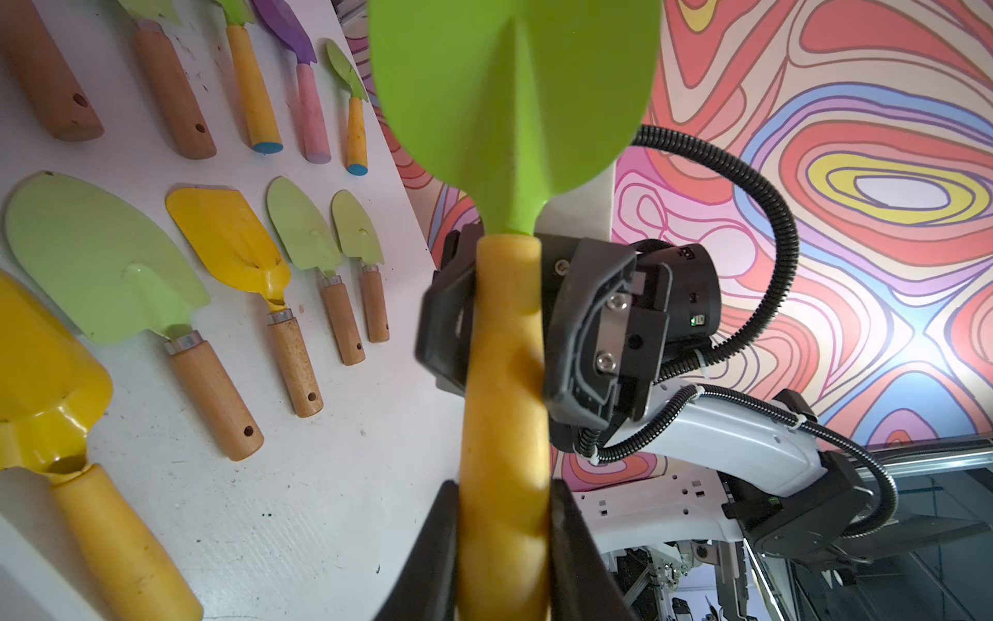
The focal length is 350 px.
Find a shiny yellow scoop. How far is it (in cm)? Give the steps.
Pixel: (215, 218)
Opposite edges: (204, 265), (263, 226)
Apparent span = √((263 - 204)² + (265 - 226)²) = 71 px
Physical span ≈ 5.3 cm
Depth = focal length × physical span / apparent span = 350 × 5.3 / 71 = 26.1 cm
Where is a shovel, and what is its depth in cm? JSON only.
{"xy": [91, 249], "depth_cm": 19.9}
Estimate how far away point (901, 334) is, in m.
0.549
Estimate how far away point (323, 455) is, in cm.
31.3
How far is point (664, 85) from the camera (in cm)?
51.3
